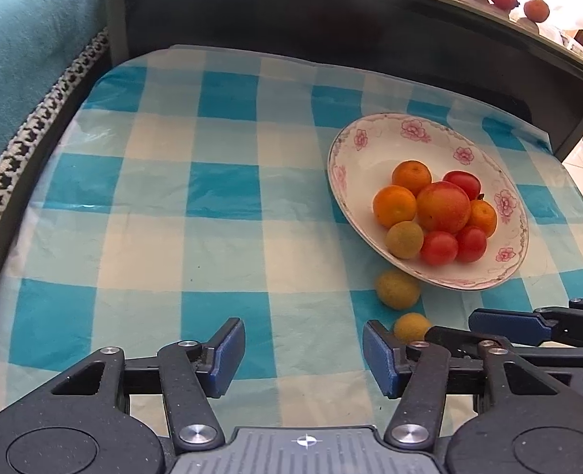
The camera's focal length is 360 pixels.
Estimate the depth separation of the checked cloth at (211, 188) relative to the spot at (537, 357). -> ~15.7 centimeters
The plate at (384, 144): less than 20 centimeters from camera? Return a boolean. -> False
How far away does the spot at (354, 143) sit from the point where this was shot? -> ~29.8 centimeters
